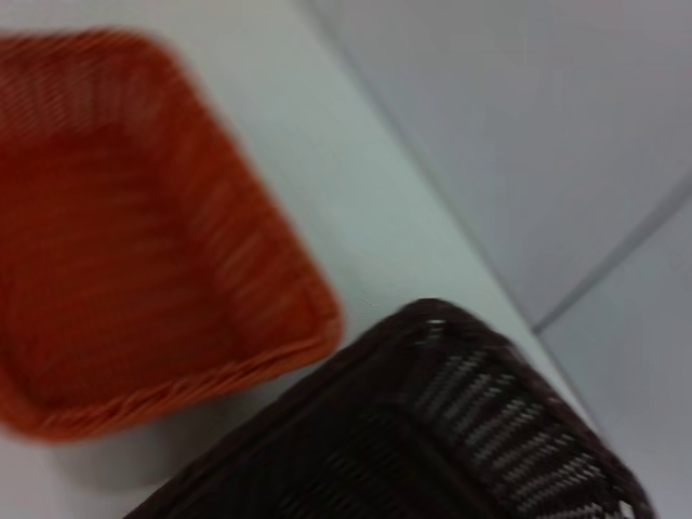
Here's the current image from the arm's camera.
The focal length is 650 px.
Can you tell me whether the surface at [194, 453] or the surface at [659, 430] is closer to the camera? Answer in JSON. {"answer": "surface at [194, 453]"}
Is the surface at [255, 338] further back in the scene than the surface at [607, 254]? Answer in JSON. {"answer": false}
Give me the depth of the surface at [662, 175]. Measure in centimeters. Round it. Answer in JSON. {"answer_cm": 47}
